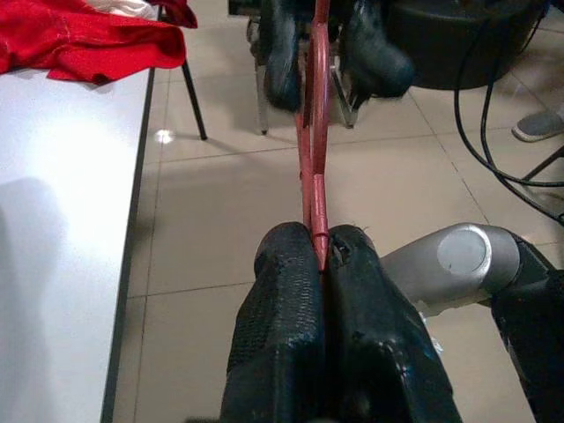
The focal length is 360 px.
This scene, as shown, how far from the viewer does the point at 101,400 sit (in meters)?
0.24

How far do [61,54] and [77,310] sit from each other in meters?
0.37

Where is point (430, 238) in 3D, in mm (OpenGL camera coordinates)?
(173, -29, -421)

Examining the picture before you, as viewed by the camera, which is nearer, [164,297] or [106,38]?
[106,38]

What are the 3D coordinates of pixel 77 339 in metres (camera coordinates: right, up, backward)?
(-0.153, -0.094, -0.265)

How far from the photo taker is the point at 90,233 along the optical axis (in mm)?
321

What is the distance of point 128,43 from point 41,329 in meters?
0.41

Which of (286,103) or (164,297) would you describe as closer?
(286,103)

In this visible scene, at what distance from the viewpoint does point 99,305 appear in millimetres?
280

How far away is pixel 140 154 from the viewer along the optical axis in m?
0.39

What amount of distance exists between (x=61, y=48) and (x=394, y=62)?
49.8cm

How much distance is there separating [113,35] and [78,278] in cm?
37.7

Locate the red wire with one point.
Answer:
(314, 158)

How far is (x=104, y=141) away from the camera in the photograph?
1.291 ft

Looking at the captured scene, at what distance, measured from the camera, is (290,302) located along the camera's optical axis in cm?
6.3

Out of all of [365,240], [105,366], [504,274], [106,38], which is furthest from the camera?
[106,38]

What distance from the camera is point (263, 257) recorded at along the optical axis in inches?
3.13

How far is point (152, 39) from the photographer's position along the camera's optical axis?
512 millimetres
